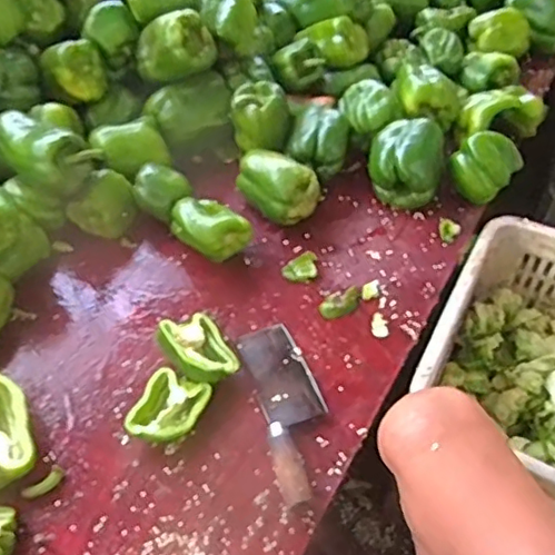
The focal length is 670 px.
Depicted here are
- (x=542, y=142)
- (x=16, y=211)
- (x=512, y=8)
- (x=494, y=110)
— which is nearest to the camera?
(x=16, y=211)

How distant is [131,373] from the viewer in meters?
0.75

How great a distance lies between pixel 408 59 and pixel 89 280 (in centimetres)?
57.0

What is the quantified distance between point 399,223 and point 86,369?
444 mm

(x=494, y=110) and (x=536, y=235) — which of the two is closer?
(x=536, y=235)

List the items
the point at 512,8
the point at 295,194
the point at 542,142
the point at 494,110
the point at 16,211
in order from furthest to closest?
the point at 542,142, the point at 512,8, the point at 494,110, the point at 295,194, the point at 16,211

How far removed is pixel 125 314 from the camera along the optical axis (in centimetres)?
80.5

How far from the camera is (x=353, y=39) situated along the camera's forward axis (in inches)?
38.73

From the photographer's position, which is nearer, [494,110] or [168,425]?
[168,425]

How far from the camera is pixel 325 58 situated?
0.98 m

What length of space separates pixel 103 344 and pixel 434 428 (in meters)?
0.41

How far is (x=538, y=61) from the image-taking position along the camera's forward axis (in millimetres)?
1092

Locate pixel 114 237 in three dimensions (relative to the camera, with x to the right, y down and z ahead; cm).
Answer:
(-20.4, -4.8, 86.5)

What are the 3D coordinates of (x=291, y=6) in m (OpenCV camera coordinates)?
(0.025, -0.408, 1.051)

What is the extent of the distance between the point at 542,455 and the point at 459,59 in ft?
1.99

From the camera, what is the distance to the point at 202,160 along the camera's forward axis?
0.96m

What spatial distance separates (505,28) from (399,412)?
0.73m

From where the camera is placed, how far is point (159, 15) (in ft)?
3.01

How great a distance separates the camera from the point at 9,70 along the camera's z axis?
2.868 ft

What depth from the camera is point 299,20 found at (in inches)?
41.18

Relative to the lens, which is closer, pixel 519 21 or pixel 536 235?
pixel 536 235

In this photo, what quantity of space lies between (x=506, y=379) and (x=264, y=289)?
0.35m

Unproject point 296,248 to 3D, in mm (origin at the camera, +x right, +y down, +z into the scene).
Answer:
(26, -37, 873)
